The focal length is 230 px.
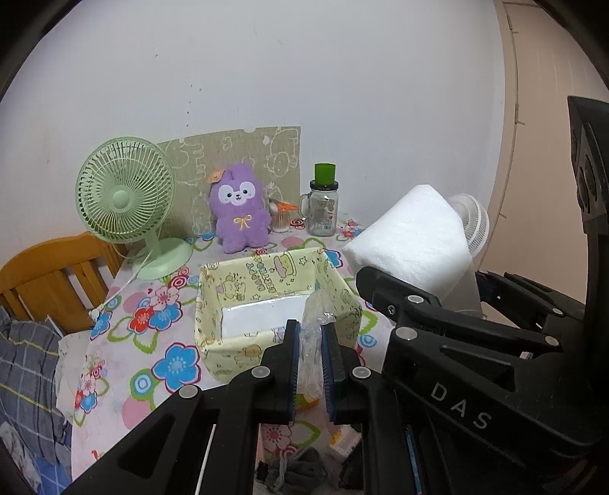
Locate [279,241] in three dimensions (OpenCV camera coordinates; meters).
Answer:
(-0.071, -0.062, 0.595)

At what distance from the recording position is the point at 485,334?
6.3cm

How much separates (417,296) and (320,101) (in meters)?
0.65

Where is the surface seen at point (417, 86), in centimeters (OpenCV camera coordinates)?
(38.4, -62.7, 56.7)

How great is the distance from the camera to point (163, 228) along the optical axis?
0.58 m

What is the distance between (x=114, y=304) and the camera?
1.249 feet

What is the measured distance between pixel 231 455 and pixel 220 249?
1.872 ft

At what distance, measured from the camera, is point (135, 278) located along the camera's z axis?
0.46 meters

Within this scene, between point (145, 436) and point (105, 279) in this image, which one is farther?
point (105, 279)

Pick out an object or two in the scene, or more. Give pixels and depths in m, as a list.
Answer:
- yellow fabric box (243, 289): 0.373 m
- green lid (325, 174): 0.536 m
- green desk fan (125, 195): 0.310 m
- flowered cloth (152, 342): 0.319 m
- purple plush bunny (237, 208): 0.524 m

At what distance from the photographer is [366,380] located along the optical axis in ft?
0.24

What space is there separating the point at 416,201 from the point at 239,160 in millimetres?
564

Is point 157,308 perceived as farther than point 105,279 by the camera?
No

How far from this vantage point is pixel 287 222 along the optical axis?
63.6 centimetres

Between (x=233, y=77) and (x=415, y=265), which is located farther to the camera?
(x=233, y=77)

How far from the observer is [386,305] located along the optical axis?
102mm

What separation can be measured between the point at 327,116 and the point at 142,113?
1.683 feet

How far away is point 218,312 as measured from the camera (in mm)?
349
